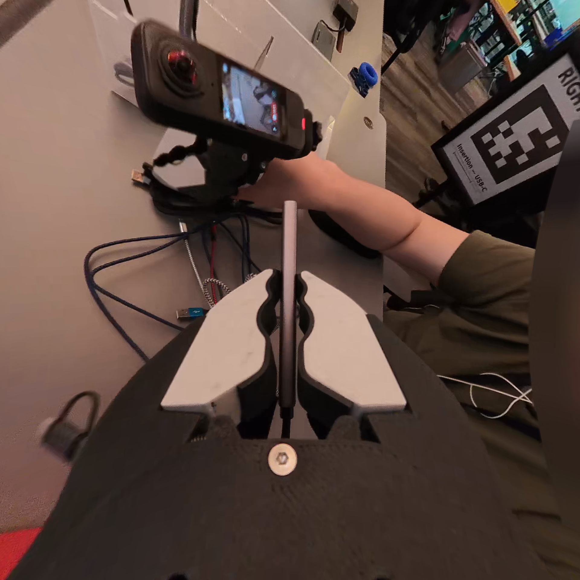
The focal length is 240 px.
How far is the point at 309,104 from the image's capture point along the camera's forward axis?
43.2 centimetres

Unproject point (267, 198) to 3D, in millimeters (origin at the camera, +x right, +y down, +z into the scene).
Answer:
(-26, -105, 280)

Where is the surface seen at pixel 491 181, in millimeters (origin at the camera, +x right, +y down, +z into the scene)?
(563, -303, 678)

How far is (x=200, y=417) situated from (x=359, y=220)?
34.0 cm

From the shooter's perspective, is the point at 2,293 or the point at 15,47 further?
the point at 15,47

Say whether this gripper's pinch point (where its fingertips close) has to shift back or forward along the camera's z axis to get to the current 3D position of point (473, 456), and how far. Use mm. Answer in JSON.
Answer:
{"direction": "back", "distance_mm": 90}

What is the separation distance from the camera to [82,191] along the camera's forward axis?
0.255 metres

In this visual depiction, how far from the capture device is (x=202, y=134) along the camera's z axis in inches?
6.09

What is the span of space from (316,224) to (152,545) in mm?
417

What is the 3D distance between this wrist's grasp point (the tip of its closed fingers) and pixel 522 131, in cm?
81.5

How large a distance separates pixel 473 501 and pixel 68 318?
298 mm

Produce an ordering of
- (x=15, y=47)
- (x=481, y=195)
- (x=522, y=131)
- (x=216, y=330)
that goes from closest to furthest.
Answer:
(x=216, y=330)
(x=15, y=47)
(x=522, y=131)
(x=481, y=195)

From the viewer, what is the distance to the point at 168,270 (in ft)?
0.914

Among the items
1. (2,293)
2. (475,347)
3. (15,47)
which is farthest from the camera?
(475,347)

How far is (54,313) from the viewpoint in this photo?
0.220 m

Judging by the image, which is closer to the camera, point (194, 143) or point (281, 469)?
point (281, 469)

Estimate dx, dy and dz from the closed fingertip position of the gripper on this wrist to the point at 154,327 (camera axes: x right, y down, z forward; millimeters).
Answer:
(-143, 49, 113)

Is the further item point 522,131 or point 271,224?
point 522,131

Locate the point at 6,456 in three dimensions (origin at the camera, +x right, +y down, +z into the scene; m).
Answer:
(-0.215, 0.126, 0.185)

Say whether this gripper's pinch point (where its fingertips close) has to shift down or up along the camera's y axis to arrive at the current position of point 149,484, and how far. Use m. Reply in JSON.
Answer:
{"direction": "down", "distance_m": 0.046}

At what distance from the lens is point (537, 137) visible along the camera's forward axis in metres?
0.578

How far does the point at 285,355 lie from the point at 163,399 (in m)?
0.063

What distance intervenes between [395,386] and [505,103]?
2.843 feet

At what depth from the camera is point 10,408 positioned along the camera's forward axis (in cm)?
19.2

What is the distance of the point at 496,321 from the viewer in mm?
353

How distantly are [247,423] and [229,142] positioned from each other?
274 mm

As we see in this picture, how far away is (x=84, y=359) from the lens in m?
0.222
